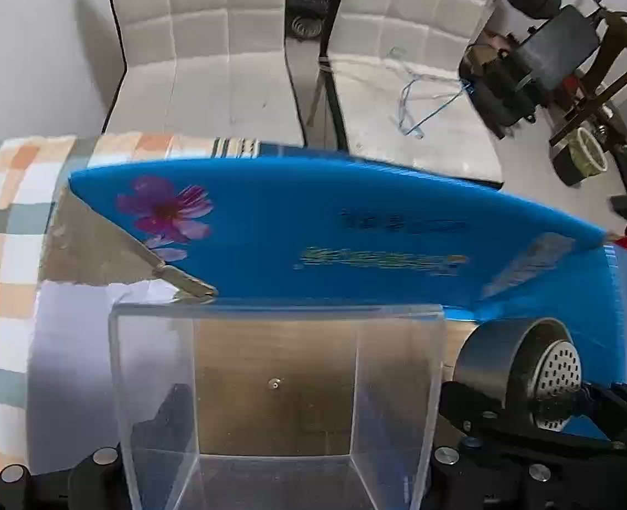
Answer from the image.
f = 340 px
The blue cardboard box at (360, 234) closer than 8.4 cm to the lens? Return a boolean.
False
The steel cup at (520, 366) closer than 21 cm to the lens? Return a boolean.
True
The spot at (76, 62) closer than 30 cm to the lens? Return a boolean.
False
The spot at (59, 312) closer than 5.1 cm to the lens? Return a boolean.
False
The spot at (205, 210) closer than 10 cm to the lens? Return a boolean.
False
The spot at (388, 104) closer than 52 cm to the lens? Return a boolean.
False
